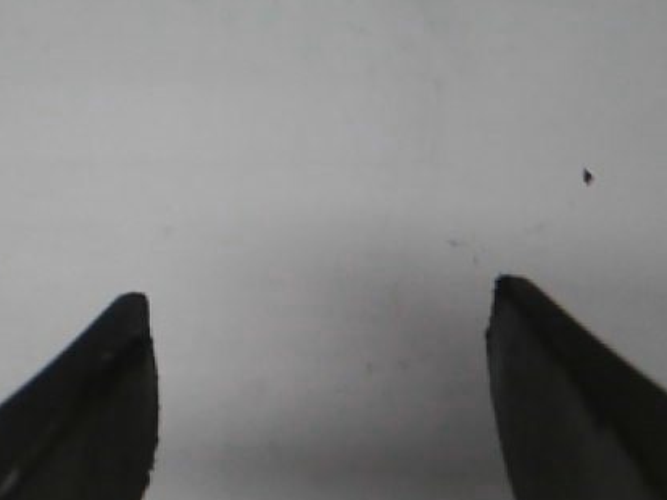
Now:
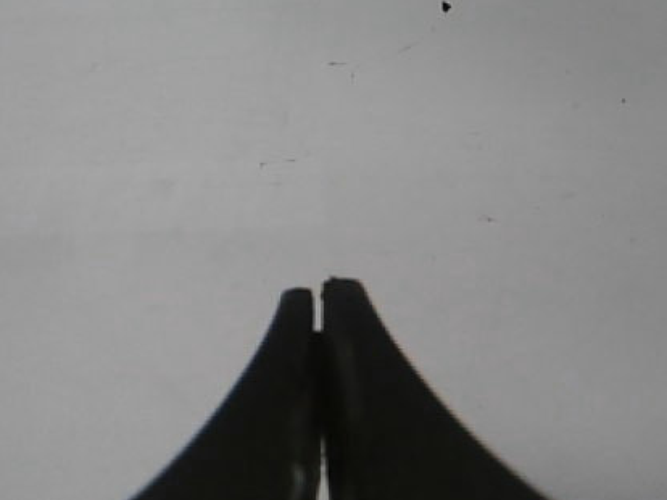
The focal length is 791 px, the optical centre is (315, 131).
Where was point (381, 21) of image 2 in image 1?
[512, 196]
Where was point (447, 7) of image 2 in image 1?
[588, 177]
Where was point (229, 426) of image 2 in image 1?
on the gripper
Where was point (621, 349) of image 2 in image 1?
out of view
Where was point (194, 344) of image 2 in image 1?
out of view
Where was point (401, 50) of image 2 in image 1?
[535, 237]
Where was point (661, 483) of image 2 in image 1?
out of view
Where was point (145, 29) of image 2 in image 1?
[236, 186]
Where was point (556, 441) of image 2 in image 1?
out of view
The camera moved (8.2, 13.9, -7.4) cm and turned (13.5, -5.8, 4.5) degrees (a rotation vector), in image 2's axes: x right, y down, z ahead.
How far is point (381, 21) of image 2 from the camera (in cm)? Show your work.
Same point in image 1: (512, 196)
Lens distortion: small
Without the rotation = (512, 196) rotated by (-13.5, 5.8, -4.5) degrees = (624, 376)
Disparity in y = 376 - 21 = 355 px
Pixels from centre = 376 - 131 = 245 px
Depth = (focal length * move down - pixels from centre * move ahead) / disparity = (791 * 13.9 - 245 * (-7.4)) / 355 = (10994.9 - (-1813)) / 355 = 12807.9 / 355 = 36.1 cm
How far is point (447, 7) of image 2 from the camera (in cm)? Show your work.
Same point in image 1: (588, 177)
Lens distortion: small
Without the rotation = (588, 177) rotated by (-13.5, 5.8, -4.5) degrees = (706, 349)
Disparity in y = 349 - 7 = 342 px
Pixels from centre = 349 - 131 = 218 px
Depth = (focal length * move down - pixels from centre * move ahead) / disparity = (791 * 13.9 - 218 * (-7.4)) / 342 = (10994.9 - (-1613.2)) / 342 = 12608.1 / 342 = 36.9 cm
